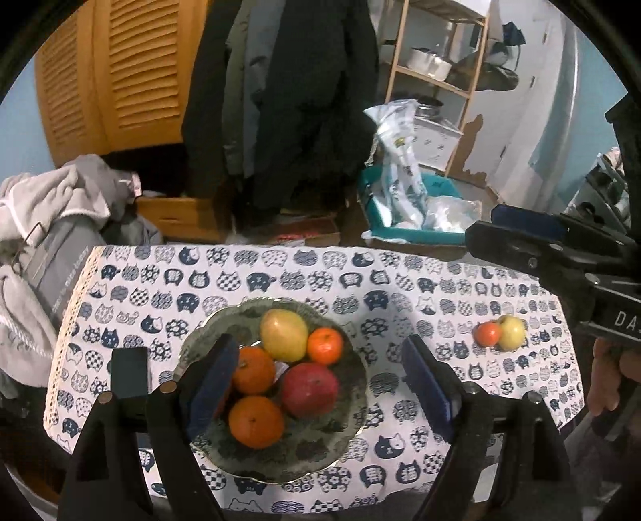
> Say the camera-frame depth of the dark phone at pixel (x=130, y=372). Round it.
~26 cm
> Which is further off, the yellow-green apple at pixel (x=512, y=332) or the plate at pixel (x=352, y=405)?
the yellow-green apple
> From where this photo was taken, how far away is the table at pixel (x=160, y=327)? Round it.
~32 cm
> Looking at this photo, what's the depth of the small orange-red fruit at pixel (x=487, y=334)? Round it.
~36 cm
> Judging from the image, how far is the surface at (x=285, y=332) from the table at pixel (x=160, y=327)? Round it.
~21 cm
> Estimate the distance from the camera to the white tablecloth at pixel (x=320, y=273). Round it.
~41 cm
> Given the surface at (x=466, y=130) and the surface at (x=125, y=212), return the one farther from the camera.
the surface at (x=466, y=130)
